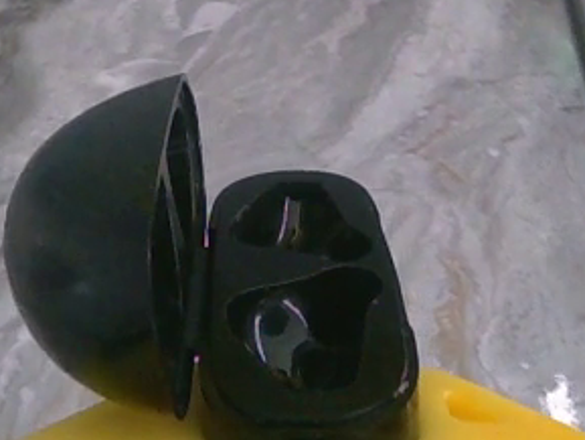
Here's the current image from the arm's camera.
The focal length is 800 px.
Estimate the distance from the camera to the black charging case @ (298, 337). Give it in meters. Return JSON.
Answer:
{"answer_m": 0.080}
Give the 3D distance separating the spot at pixel (492, 365) and the spot at pixel (371, 321). Give it in meters. Return JSON.
Answer:
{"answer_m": 0.262}
How far off is the spot at pixel (379, 47) from the black charging case @ (298, 337)? Give it in meters. Return JSON.
Answer:
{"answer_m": 0.364}
How far does the spot at pixel (381, 53) lie from the point of view of this shot? Give it in meters. Return JSON.
Answer:
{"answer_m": 0.423}
Camera distance of the spot at pixel (537, 191)? Give it in meters. Return JSON.
Answer:
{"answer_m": 0.375}
At what distance from the camera does the spot at pixel (575, 76) appear? Give it in meters. Return JSON.
Answer:
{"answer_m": 0.421}
